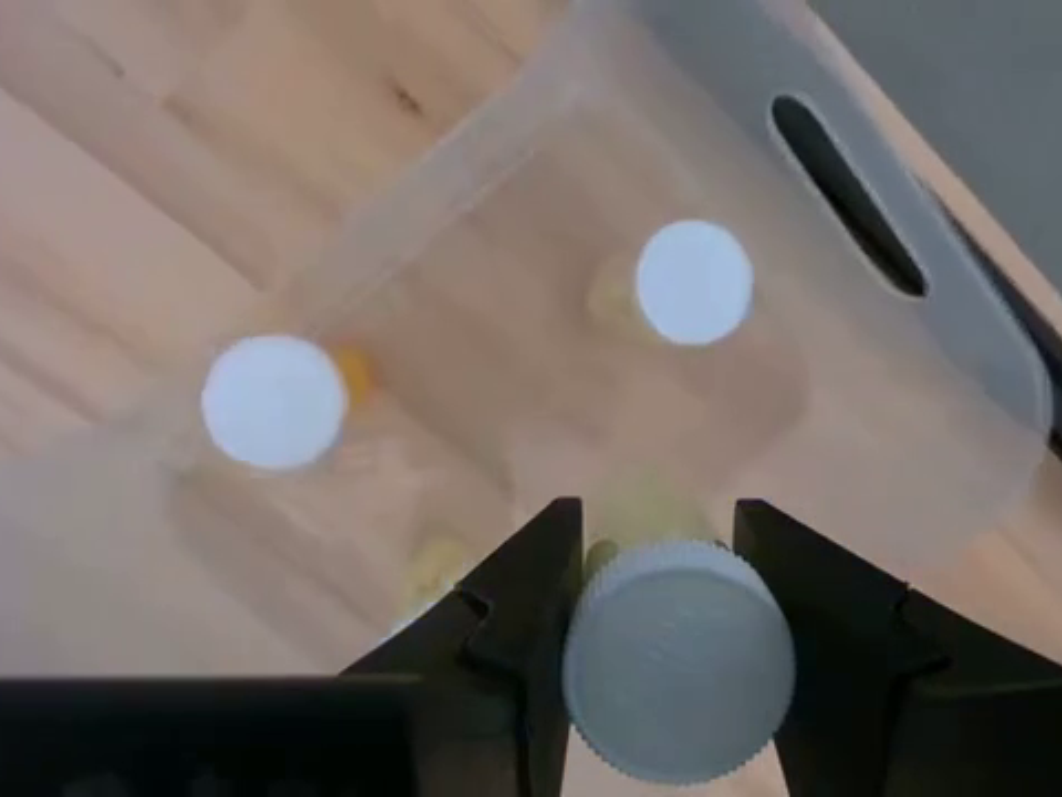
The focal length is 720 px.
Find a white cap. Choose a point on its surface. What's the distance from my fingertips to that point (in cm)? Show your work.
Where the fingertips would meet: at (671, 521), depth ≈ 10.9 cm
White cap: at (277, 390), depth ≈ 14.1 cm
Ahead = object depth - fingertip depth = 14.1 - 10.9 = 3.2 cm
Right of the fingertips ≈ -7.5 cm
Down from the fingertips ≈ -2.0 cm
Total distance = sqrt(ahead^2 + right^2 + down^2) = sqrt(3.2^2 + (-7.5)^2 + (-2.0)^2) = 8.4 cm
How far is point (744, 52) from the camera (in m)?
0.219
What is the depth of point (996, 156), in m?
1.148
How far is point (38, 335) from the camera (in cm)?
18.8
